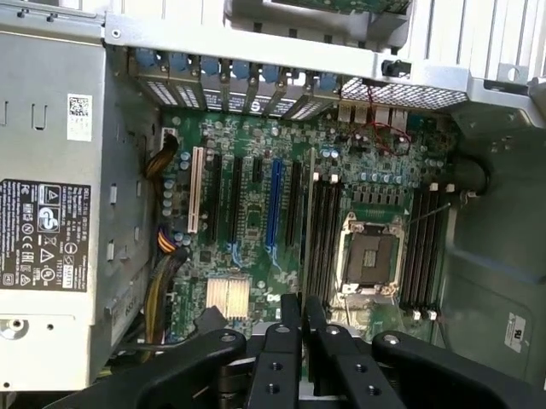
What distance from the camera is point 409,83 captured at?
213 millimetres

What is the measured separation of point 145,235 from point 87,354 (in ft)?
0.421

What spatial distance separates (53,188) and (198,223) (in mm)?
166

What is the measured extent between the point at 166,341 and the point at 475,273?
0.332 m

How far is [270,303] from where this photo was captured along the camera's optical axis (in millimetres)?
367

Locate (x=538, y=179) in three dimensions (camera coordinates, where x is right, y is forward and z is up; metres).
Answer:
(0.229, 0.286, 0.025)

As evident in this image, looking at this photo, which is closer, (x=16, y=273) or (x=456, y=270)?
(x=16, y=273)

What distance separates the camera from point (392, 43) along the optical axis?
0.379 metres

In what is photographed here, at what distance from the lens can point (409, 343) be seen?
9.9cm

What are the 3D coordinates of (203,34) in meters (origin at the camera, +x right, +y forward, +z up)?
(-0.039, 0.191, 0.100)

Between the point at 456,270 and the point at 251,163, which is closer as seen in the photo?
the point at 251,163

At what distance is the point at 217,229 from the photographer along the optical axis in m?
0.351

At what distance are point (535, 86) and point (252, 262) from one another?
283mm

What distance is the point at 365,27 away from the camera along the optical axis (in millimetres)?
368

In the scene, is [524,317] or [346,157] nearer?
[524,317]

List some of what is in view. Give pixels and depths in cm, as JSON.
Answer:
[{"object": "power supply label", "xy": [43, 235], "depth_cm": 19.3}, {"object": "motherboard", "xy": [256, 213], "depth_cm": 35.8}]

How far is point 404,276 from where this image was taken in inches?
15.27

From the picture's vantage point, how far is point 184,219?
345mm
